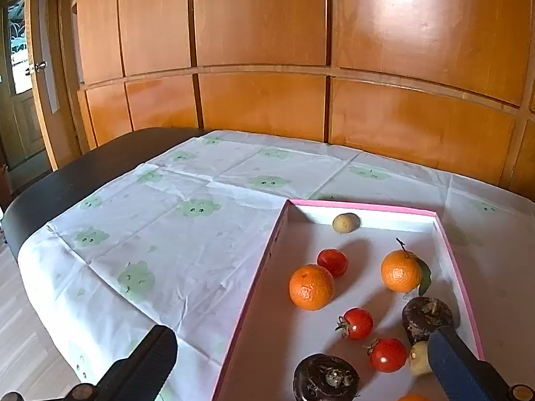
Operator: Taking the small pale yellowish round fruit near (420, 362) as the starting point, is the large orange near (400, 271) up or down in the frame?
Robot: up
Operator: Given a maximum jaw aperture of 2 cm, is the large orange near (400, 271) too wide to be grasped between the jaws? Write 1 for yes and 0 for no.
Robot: 1
